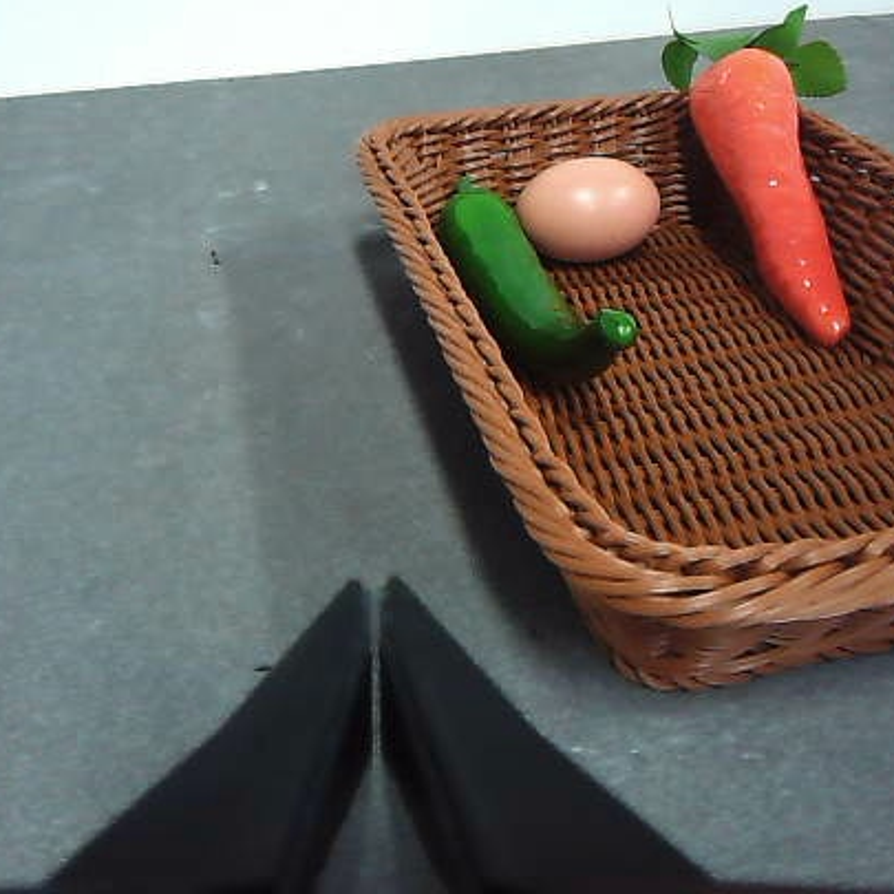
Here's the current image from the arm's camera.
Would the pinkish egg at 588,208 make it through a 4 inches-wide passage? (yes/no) Yes.
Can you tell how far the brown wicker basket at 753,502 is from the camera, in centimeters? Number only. 30.2
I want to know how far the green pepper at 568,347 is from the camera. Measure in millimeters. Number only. 331
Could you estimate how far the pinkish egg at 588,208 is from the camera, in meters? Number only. 0.405
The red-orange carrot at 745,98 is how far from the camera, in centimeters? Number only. 40.6
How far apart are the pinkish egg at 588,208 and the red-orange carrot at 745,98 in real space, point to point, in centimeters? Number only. 7.7
